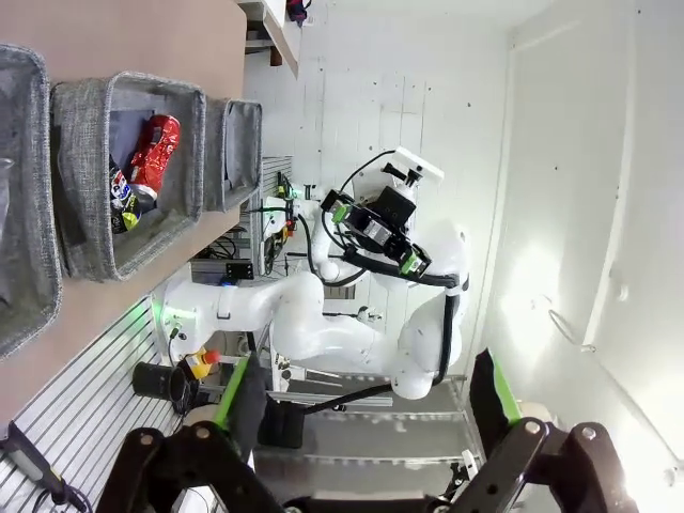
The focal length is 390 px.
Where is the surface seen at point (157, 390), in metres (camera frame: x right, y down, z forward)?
(-0.419, 0.282, 0.757)

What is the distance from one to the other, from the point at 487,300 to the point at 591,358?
1984 millimetres

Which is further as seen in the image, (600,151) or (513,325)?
(513,325)

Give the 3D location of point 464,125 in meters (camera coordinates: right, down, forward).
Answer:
(1.153, -1.348, 3.531)

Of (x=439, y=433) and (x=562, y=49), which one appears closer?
(x=562, y=49)

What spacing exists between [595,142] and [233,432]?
2654 millimetres

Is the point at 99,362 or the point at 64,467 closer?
the point at 64,467

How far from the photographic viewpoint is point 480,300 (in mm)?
4050

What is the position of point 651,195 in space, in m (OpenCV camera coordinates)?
(1.596, -0.356, 1.565)

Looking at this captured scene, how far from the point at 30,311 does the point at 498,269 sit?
3947 millimetres

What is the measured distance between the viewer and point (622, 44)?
159.1 centimetres

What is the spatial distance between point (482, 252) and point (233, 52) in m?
3.508

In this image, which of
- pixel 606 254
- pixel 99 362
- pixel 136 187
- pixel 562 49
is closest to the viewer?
pixel 136 187

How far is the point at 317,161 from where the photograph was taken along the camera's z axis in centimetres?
369.1

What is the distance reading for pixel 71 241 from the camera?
338 mm

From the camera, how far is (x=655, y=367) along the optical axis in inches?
58.03

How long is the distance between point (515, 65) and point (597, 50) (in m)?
1.437

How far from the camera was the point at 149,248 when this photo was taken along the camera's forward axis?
0.448m

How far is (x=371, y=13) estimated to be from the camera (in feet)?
10.523

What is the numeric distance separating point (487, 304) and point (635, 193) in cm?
247.8

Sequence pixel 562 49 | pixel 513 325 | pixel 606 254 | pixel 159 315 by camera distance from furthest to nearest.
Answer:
pixel 513 325
pixel 562 49
pixel 606 254
pixel 159 315

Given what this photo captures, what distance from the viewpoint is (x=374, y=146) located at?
3.649 metres

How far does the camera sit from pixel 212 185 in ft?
2.218
